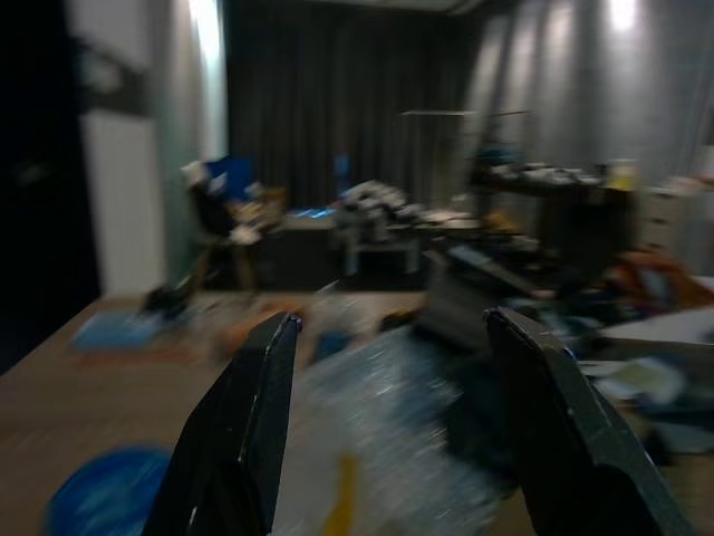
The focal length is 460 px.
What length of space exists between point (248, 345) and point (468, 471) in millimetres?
277

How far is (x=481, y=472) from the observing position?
0.316 m

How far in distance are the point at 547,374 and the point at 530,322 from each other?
0.019 meters

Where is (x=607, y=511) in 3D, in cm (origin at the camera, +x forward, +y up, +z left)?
(6.3, -3.5, -3.4)

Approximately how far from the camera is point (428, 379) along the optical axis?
0.374 meters

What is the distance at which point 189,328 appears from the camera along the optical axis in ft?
1.963

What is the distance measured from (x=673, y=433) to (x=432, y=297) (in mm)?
246

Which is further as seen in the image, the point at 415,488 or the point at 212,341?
the point at 212,341

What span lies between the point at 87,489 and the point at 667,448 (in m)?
0.412

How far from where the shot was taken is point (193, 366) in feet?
1.649

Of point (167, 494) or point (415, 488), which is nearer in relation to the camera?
point (167, 494)

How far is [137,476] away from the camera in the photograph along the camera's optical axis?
10.84 inches

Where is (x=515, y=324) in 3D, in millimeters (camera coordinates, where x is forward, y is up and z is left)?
(94, -13, -32)

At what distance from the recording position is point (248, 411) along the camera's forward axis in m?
0.072

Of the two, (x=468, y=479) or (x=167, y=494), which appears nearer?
(x=167, y=494)

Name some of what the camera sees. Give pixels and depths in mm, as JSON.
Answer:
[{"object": "bubble wrap", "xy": [391, 424], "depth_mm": 319}]

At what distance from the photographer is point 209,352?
538 mm

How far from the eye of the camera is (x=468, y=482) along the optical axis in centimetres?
30.6
